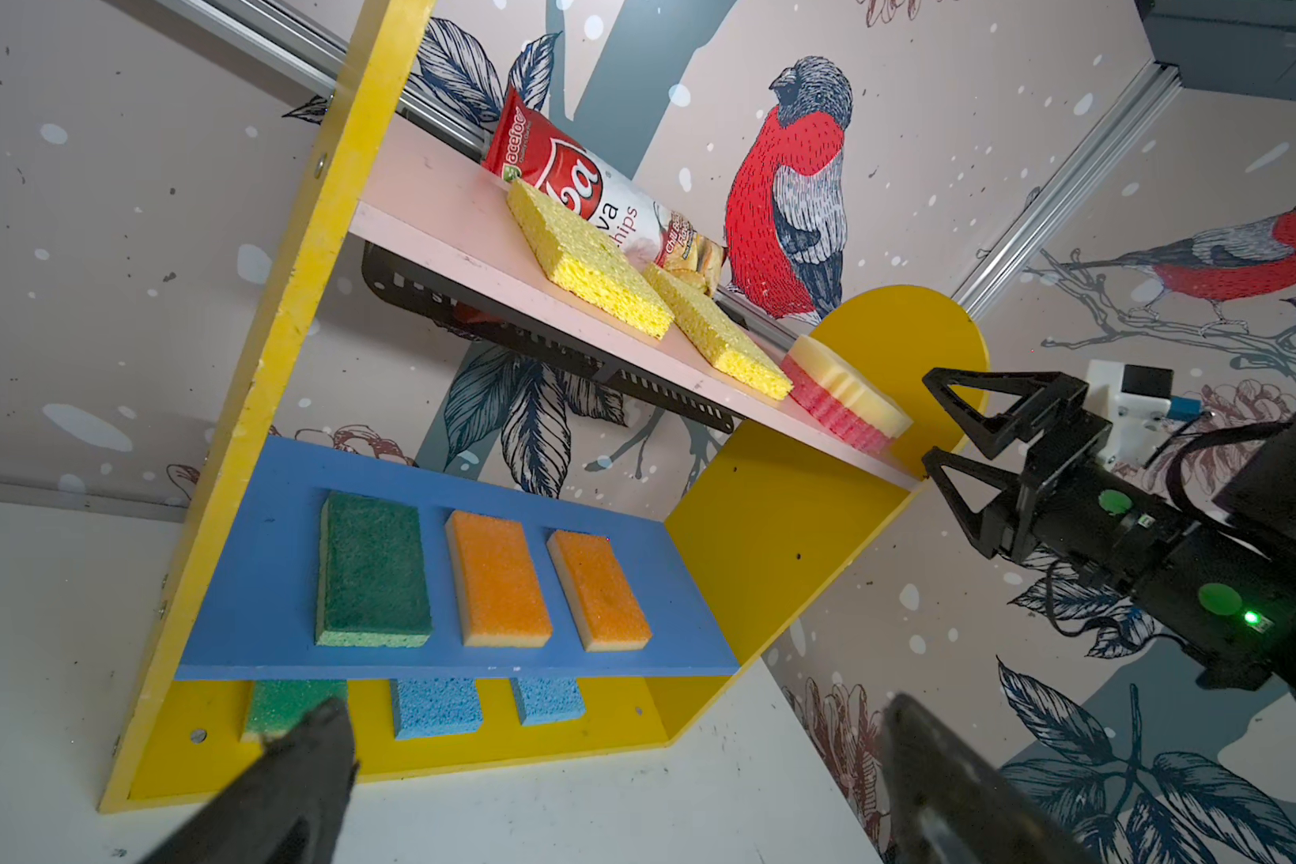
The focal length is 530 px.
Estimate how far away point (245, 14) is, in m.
0.335
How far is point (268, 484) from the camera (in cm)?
41.0
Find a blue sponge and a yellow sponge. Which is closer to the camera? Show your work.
Blue sponge: at (435, 707), depth: about 47.9 cm
Yellow sponge: at (582, 262), depth: about 26.3 cm
Compare the depths: 26.3 < 47.9
Closer: yellow sponge
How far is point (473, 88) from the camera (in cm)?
45.1
